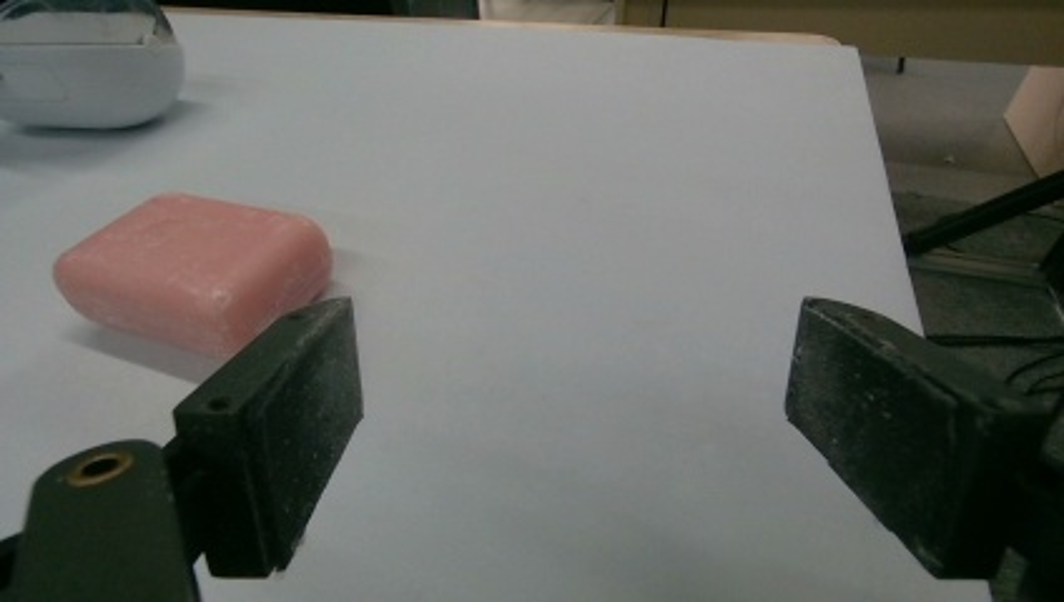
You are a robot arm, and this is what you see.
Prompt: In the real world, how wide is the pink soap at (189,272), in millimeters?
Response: Around 79 mm

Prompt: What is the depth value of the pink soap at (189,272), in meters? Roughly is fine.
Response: Around 0.16 m

